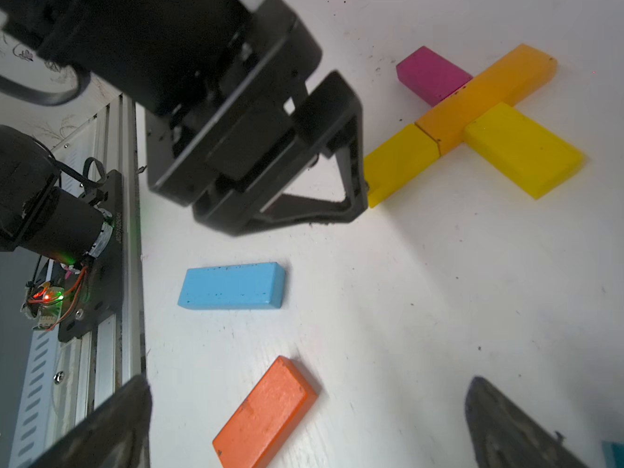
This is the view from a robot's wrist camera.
tool tip to the light blue block seen at (233,286), distance please
Roughly is fine. -> Distance is 147 millimetres.
fingertips to the orange block seen at (267,421), forward component along the approach axis only? Roughly is fine. -> Close to 48 millimetres.
how much up/down does the arm need to go, in the end effector's frame, to face the orange block seen at (267,421) straight on
Roughly is fine. -> Roughly 89 millimetres down.
L/R offset to the orange block seen at (267,421) from the tips? Roughly is fine. -> 19 millimetres to the left, more or less.
